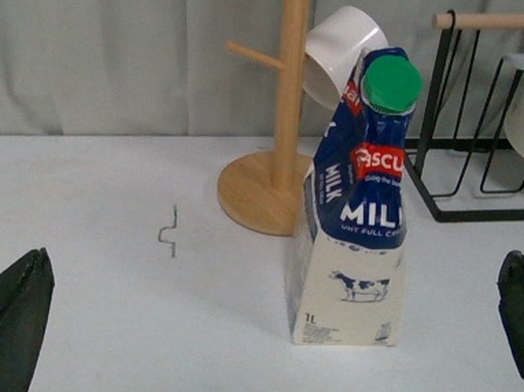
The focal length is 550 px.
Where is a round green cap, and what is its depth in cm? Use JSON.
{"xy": [394, 82], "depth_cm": 29.4}
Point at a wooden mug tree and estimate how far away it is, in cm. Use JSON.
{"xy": [259, 185], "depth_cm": 53.8}
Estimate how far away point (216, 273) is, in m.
0.456
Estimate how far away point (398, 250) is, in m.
0.324
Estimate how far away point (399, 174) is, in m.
0.304
